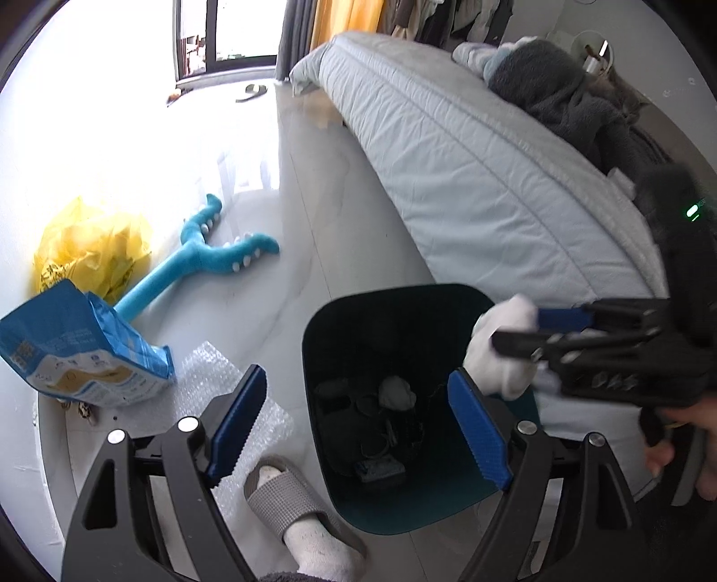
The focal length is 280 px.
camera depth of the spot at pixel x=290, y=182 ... 76.7 centimeters.
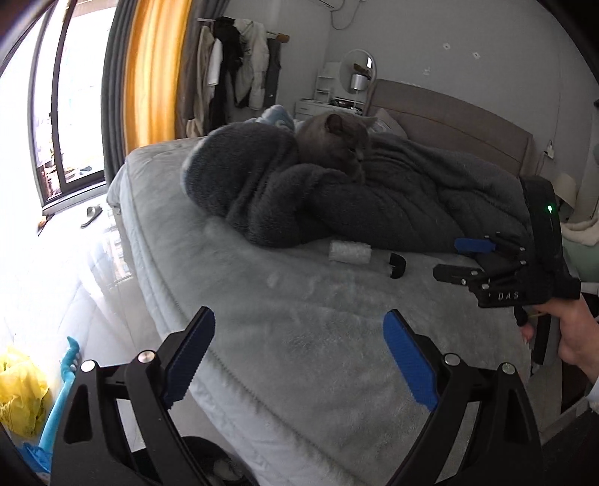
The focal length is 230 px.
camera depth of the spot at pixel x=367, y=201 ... 34.7 centimeters.
